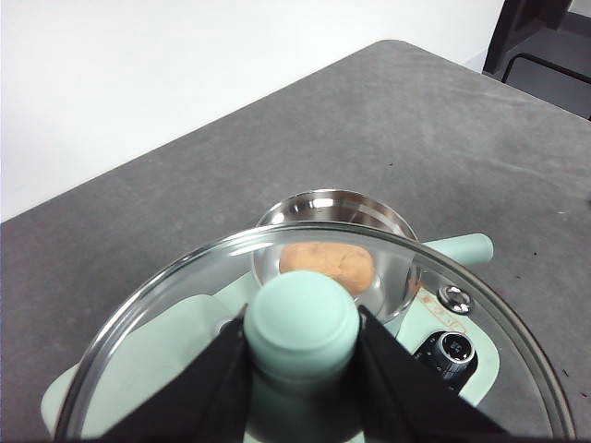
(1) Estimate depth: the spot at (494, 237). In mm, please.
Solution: The camera is 580 mm from the spot at (494, 237).
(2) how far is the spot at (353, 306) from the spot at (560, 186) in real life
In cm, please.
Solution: Around 67.0 cm, point to point.
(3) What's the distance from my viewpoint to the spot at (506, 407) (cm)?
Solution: Estimated at 42.8 cm.
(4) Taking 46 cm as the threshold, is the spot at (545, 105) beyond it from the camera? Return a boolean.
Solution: True
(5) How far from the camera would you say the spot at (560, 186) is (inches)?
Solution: It's 25.7 in away.
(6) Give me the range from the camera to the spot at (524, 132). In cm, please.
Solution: Looks like 74.2 cm.
